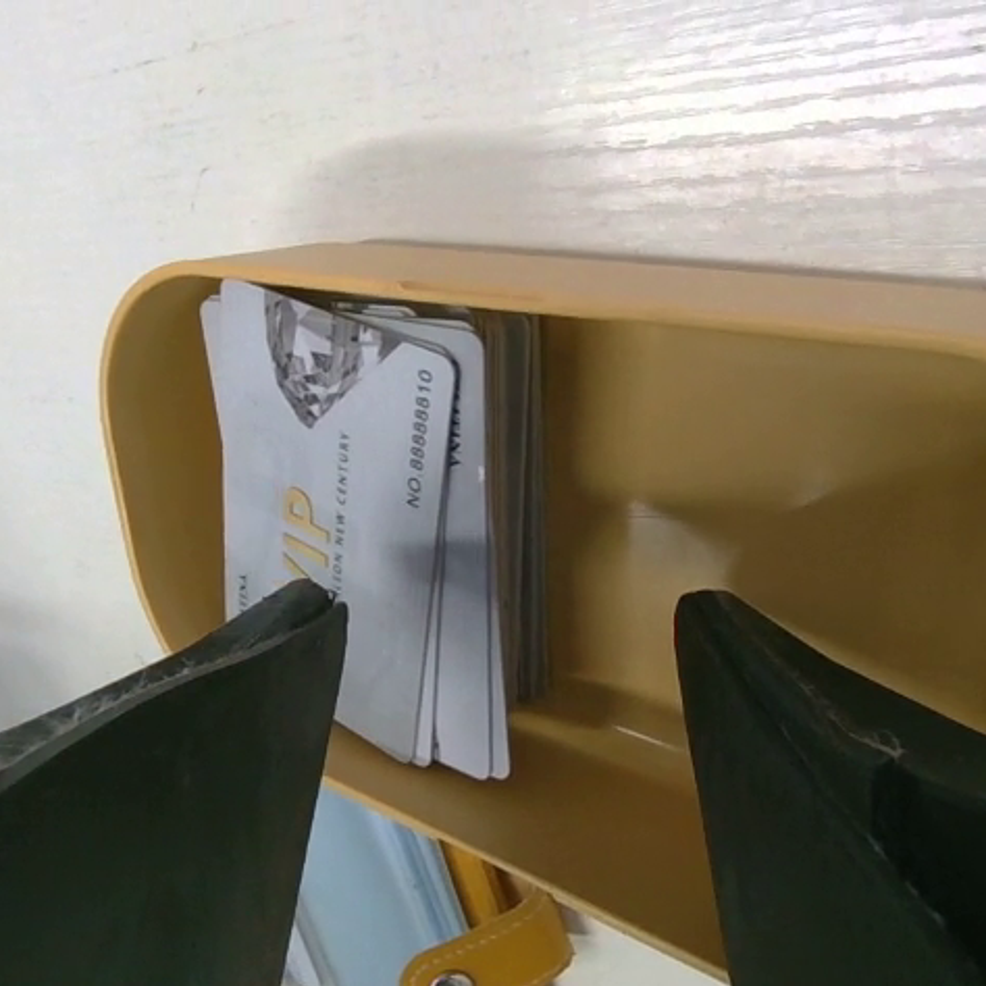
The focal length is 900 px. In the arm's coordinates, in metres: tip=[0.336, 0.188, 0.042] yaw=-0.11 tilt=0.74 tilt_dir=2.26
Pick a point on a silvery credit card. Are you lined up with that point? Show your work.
Silvery credit card: pixel (335, 394)
Where the gripper would land if it went straight down: (596, 540)
Error right in the picture ≈ -0.034 m
Error up in the picture ≈ 0.031 m
Picture right, in the arm's axes = (cos(yaw), sin(yaw)) = (cos(-0.11), sin(-0.11)) = (0.994, -0.110)
Picture up, in the arm's axes = (-sin(yaw), cos(yaw)) = (0.110, 0.994)
Move = error right × picture right + error up × picture up = -0.034 × (0.994, -0.110) + 0.031 × (0.110, 0.994) = (-0.030, 0.035) m
Goal = tip + move = (0.336, 0.188) + (-0.030, 0.035) = (0.306, 0.223) m
Length of the move = √((-0.030)² + 0.035²) = 0.046 m
Lined up (within 0.02 m)? 0.046 ≥ 0.02, so no
